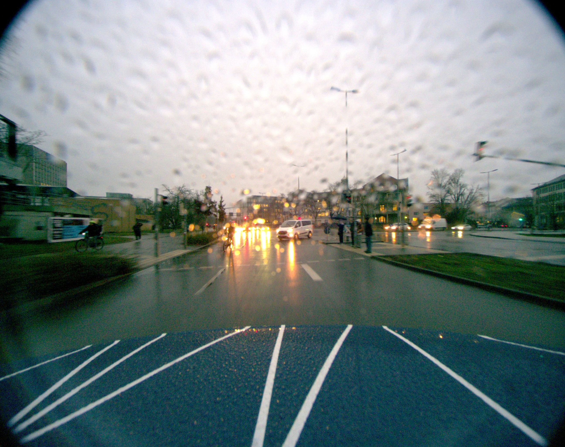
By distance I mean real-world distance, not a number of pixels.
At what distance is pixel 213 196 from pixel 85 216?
11.1 metres

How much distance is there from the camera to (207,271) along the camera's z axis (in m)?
7.50

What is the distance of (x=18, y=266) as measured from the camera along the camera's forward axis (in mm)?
4956

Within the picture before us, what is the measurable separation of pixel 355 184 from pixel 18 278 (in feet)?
261

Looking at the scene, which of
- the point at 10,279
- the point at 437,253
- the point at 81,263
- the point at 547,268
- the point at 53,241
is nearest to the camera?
the point at 10,279

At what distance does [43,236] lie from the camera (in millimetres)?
14098

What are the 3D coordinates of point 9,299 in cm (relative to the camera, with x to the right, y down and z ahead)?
(-517, 138, 373)

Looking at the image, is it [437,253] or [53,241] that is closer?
[437,253]

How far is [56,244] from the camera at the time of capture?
13584mm

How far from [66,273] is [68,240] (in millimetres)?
13783

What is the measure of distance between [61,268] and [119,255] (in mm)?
1743

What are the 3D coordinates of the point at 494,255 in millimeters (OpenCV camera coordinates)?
(10043, 1407, 9436)

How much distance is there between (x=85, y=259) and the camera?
18.8ft

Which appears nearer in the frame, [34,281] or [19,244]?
[34,281]

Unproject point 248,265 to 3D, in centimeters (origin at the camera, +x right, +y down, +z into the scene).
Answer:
(-148, 167, 831)

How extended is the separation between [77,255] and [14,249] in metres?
10.6

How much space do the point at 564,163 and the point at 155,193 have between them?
26.3 meters

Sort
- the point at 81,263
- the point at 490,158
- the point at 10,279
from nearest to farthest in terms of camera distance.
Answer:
the point at 10,279 → the point at 81,263 → the point at 490,158

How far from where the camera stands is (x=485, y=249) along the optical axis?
36.3 feet

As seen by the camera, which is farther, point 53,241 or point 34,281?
point 53,241

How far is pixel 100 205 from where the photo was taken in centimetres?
3293

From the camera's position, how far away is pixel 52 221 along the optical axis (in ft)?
43.7

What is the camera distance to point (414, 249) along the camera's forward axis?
38.5 feet
